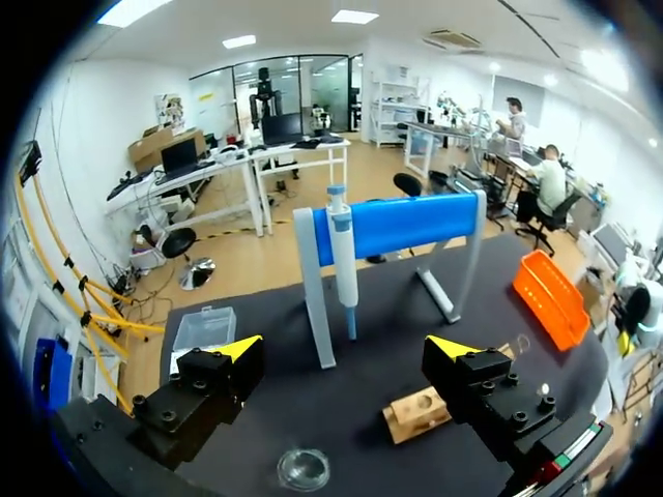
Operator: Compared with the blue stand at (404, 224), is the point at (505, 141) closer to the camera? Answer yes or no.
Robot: No.
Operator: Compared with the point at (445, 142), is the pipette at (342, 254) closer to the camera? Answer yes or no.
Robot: Yes.
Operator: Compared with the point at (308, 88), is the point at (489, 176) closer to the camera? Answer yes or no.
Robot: Yes.
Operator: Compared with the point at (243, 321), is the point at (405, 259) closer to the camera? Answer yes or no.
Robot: No.
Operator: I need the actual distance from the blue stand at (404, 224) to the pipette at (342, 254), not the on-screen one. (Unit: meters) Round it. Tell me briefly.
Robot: 0.1 m
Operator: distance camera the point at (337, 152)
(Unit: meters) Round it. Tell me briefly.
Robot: I'd estimate 3.8 m.
